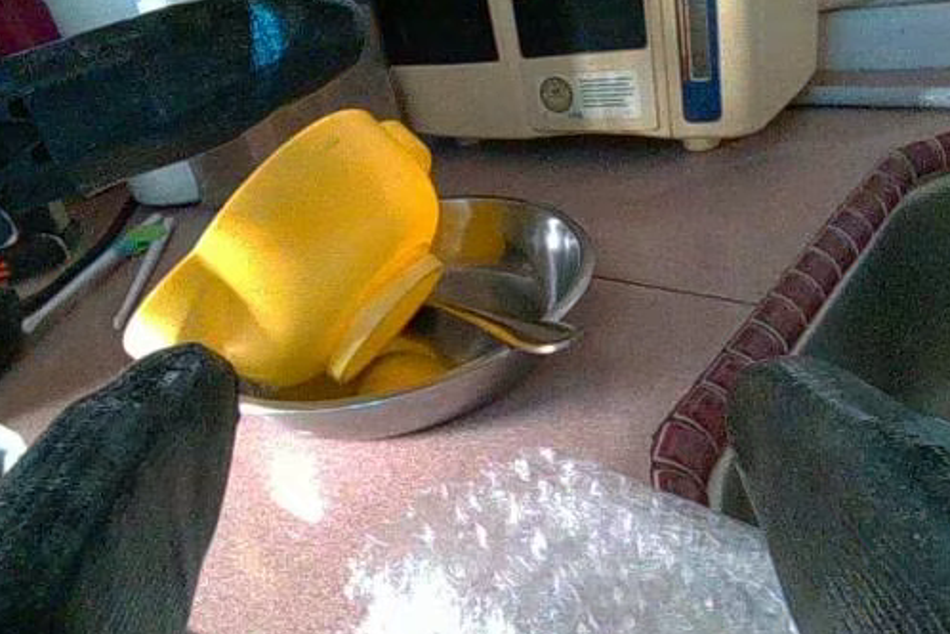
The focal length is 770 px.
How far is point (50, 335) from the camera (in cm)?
41.4
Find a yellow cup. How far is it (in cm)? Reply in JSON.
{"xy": [300, 249], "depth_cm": 24.4}
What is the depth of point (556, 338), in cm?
22.4
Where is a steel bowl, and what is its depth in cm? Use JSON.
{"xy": [531, 266], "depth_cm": 32.2}
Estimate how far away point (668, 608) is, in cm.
14.4
